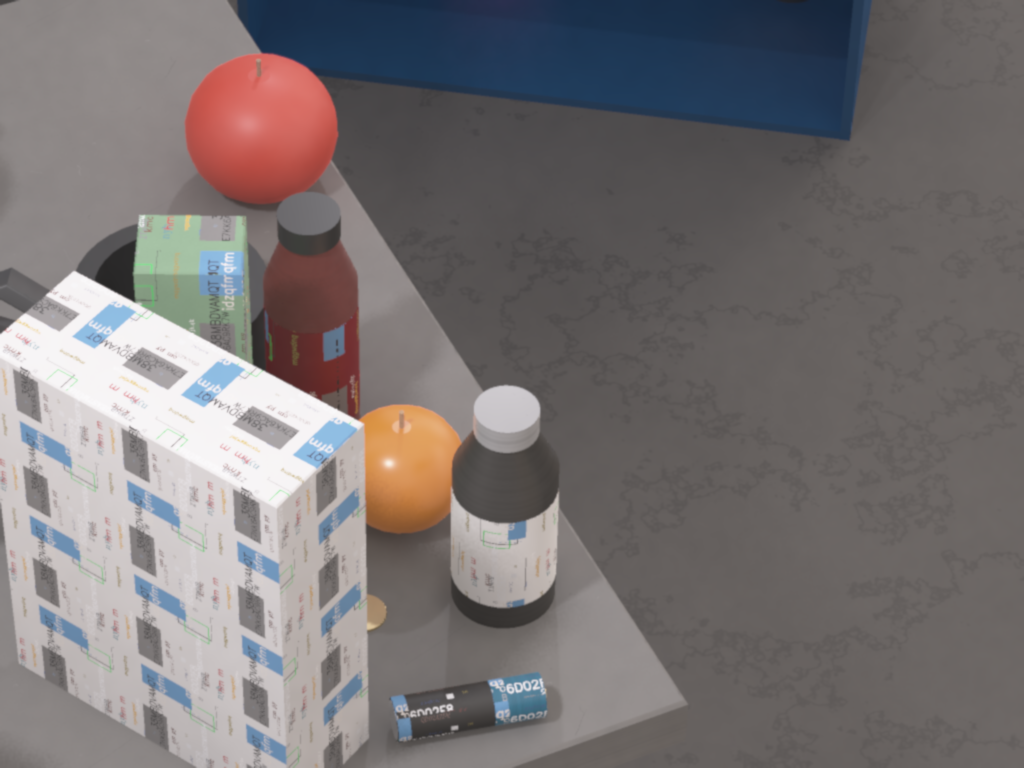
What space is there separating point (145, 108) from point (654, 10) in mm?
1362

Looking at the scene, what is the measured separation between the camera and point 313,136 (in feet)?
6.58

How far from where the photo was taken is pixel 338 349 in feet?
6.14

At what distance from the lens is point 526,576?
1.82m

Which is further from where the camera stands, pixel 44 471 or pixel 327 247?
pixel 327 247

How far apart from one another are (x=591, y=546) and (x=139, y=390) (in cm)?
134.0

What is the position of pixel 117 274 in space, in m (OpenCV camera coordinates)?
(-0.198, -0.055, 1.959)

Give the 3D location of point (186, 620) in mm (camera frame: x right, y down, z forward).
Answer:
(-142, 103, 1705)

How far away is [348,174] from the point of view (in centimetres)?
326.4

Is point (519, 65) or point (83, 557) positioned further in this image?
point (519, 65)

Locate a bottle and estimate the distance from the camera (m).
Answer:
(313, 304), 1.845 m

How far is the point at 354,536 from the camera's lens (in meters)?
1.68

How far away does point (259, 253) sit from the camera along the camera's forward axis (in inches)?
79.43

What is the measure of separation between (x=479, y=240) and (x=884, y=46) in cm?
43.1

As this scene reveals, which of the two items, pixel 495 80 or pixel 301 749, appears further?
pixel 495 80

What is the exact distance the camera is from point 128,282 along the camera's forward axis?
1969 mm

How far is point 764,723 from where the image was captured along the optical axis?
2851 mm

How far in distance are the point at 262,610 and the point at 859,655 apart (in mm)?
1293
